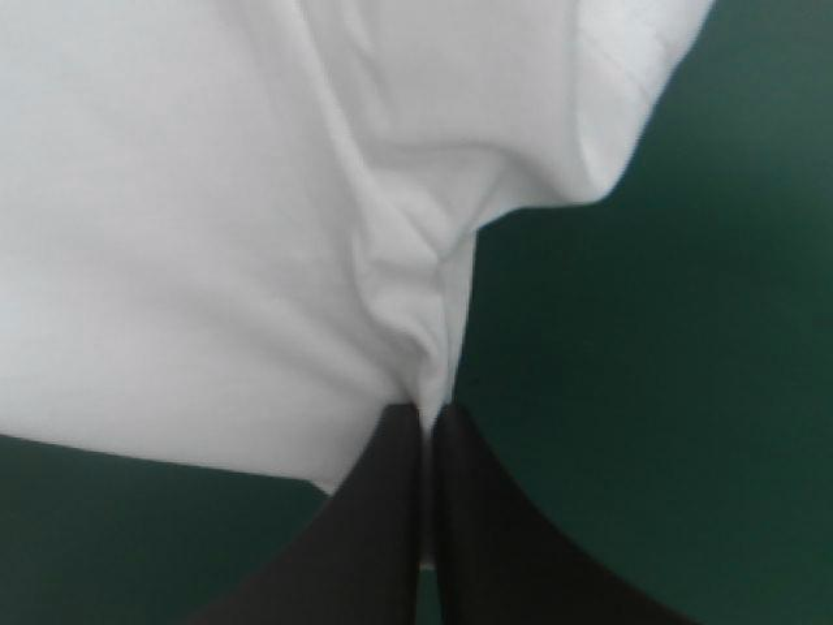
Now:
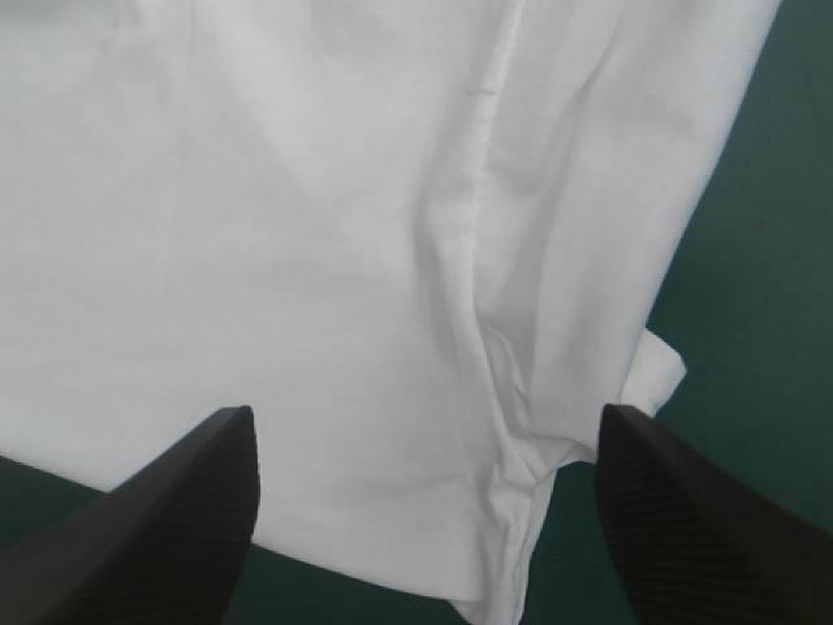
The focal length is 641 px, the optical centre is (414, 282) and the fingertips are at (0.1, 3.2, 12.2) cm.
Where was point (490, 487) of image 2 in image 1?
[361, 284]
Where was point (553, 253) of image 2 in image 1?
out of view
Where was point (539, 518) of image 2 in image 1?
[458, 322]
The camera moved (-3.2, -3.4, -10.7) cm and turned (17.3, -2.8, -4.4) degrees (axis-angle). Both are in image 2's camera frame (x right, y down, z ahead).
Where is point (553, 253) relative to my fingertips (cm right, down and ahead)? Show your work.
Match in image 1: out of view, so can't triangulate
Estimated depth ≈ 18.2 cm
Right of the camera = (x − centre x) × depth / focal length = (553 − 414) × 18.2 / 641 = 3.9 cm
Down from the camera = (y − centre y) × depth / focal length = (253 − 282) × 18.2 / 641 = -0.8 cm
From the fingertips = (right, down, depth) − fingertips = (3.9, -0.8, 18.2) − (0.1, 3.2, 12.2) = (3.8, -4.0, 6.0) cm
Between the fingers? no
